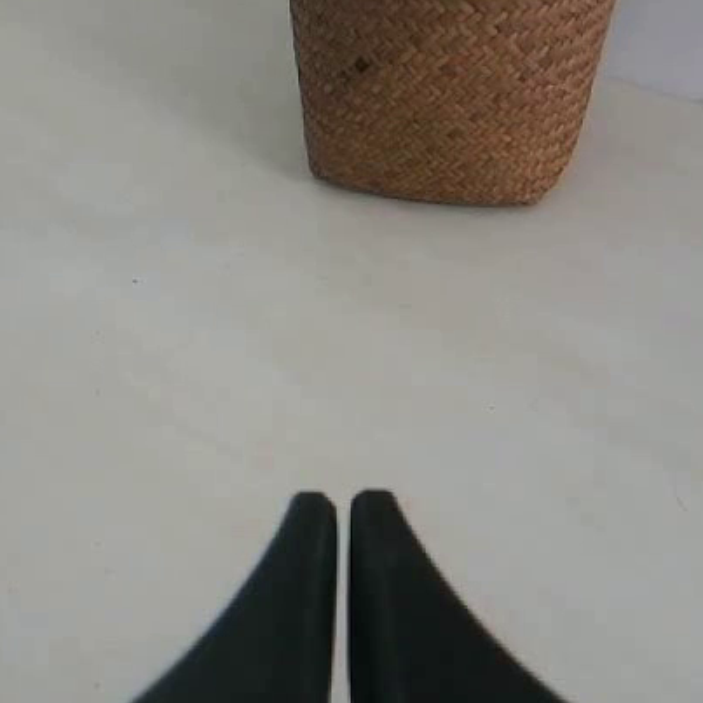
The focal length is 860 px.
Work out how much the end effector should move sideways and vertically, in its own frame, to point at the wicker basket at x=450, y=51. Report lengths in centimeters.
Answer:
right 6.1 cm, up 4.4 cm
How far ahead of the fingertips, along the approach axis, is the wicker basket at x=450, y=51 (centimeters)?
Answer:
41.3 cm
